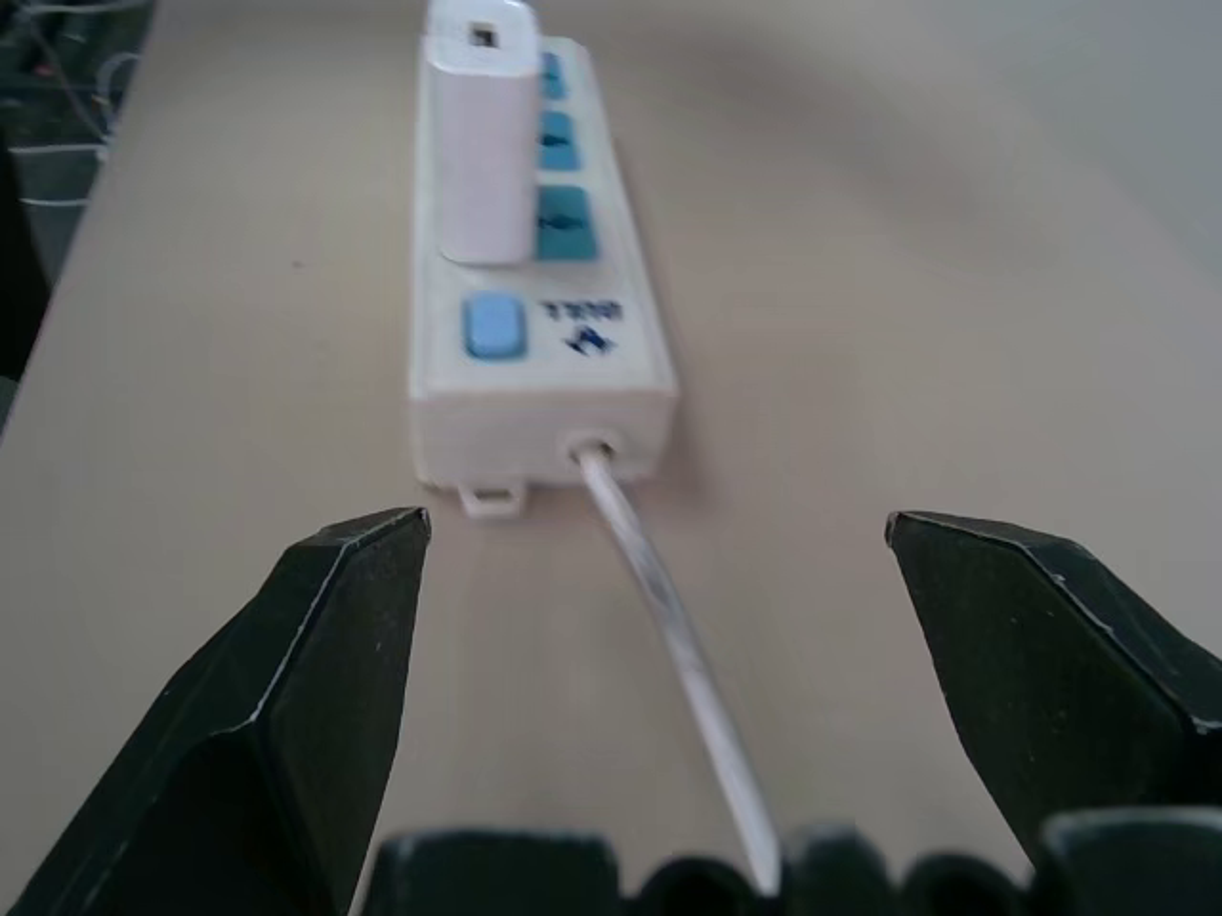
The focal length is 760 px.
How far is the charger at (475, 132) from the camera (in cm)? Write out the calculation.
Real size ≈ 2.2 cm
Opposite edges: (434, 132), (537, 132)
Size in the image = 537 - 434 = 103 px
Depth = focal length × real size / size in the image = 760 × 2.2 / 103 = 16.2 cm
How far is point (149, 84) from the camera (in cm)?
27.8
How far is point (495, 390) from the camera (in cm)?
16.4
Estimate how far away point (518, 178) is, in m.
0.17
